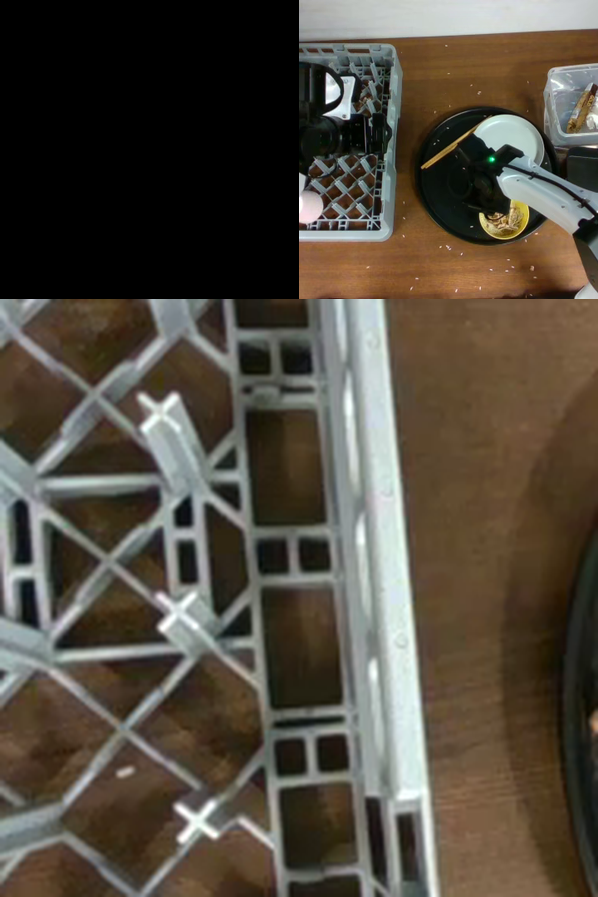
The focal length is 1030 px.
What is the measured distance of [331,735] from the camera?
354mm

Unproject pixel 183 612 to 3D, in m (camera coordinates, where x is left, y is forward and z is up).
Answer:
(0.034, 0.343, -0.005)

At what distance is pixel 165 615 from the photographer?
13.74 inches

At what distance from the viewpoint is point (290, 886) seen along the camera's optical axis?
1.151 ft

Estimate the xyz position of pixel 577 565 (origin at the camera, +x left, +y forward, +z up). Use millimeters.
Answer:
(-103, 374, 13)

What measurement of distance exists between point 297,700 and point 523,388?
0.471ft

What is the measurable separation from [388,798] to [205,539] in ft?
0.42

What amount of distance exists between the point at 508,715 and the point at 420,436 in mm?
107

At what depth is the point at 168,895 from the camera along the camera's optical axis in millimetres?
355

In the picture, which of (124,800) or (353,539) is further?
(124,800)

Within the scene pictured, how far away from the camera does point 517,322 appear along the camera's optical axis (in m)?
0.39

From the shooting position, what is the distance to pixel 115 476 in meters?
0.36

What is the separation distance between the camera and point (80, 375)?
0.38m

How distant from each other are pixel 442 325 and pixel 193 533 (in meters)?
0.12

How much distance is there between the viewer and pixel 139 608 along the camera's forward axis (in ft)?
1.20

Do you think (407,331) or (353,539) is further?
(407,331)

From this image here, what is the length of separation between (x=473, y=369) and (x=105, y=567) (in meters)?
0.15

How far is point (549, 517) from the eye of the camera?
0.38 metres

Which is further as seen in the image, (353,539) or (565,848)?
(565,848)

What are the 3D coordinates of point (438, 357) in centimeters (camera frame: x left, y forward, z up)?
(-5.2, 38.6, 8.9)

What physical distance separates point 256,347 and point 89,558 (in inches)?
3.60
